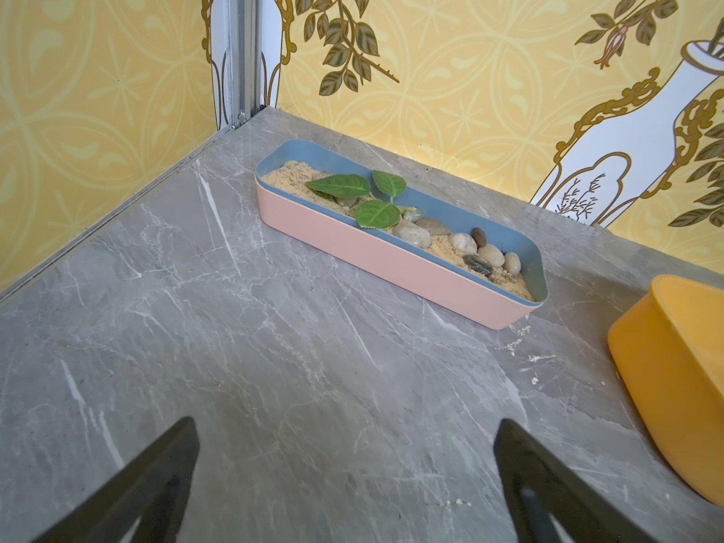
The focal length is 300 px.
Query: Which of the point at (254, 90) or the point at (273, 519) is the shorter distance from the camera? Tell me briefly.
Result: That's the point at (273, 519).
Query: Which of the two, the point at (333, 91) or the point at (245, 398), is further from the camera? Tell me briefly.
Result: The point at (333, 91), I'd say.
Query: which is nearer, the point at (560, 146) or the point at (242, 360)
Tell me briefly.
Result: the point at (242, 360)
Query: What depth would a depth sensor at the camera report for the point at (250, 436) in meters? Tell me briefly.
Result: 0.172 metres from the camera.
